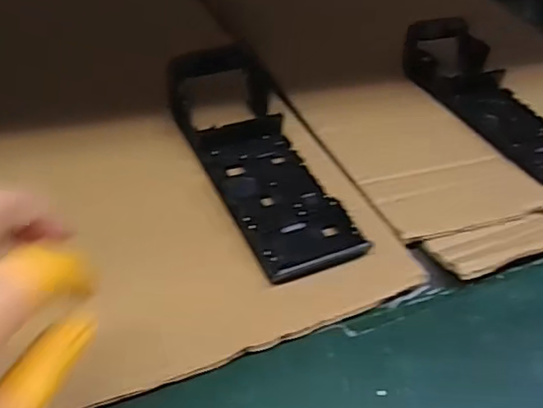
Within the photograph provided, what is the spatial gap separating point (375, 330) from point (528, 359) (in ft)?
0.327

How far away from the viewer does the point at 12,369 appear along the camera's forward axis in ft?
0.586

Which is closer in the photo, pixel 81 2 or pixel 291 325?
pixel 291 325

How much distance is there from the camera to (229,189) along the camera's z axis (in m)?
0.412

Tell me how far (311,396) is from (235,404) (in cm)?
4.4

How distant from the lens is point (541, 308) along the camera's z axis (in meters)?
0.395

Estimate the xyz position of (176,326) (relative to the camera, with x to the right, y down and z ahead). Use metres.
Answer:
(-0.057, 0.072, 0.331)

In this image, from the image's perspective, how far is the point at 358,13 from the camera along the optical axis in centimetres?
90.4

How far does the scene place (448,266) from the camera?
0.389 meters

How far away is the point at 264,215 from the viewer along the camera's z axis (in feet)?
1.290

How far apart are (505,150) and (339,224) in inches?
7.57

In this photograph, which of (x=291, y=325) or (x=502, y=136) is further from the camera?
(x=502, y=136)

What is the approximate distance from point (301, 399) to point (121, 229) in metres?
0.156

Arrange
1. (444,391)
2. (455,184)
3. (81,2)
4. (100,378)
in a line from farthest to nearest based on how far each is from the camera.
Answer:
(81,2) > (455,184) > (444,391) > (100,378)

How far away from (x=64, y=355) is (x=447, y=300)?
10.52 inches

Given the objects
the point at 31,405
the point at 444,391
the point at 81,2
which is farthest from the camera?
the point at 81,2

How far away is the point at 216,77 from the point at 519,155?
0.267m

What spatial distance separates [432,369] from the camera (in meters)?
0.344

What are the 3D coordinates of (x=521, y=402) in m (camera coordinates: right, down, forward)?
(0.148, 0.118, 0.340)

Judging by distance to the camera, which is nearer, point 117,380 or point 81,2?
point 117,380

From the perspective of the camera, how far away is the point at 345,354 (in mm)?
342

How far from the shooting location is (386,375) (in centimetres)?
33.3

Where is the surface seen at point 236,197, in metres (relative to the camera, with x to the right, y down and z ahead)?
(-0.025, -0.004, 0.405)
